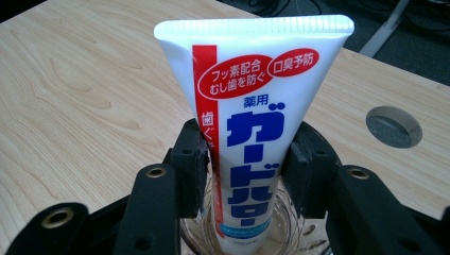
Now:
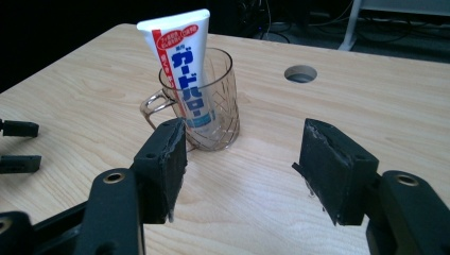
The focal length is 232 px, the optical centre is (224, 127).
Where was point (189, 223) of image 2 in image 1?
out of view
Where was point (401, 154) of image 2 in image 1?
out of view
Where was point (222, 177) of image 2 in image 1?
out of view
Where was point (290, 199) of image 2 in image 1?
out of view
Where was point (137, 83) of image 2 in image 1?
[131, 85]
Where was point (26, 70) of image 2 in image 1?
out of view
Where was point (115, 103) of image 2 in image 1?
[93, 119]
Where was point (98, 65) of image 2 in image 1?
[77, 36]
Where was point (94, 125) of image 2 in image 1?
[57, 158]
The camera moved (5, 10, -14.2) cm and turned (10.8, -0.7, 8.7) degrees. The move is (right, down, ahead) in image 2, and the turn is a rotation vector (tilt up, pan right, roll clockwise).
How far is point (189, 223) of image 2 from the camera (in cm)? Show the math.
Same point in image 1: out of view, so can't triangulate
Depth ≈ 23.0 cm
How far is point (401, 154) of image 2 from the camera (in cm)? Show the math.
Same point in image 1: out of view, so can't triangulate
Depth ≈ 24.2 cm
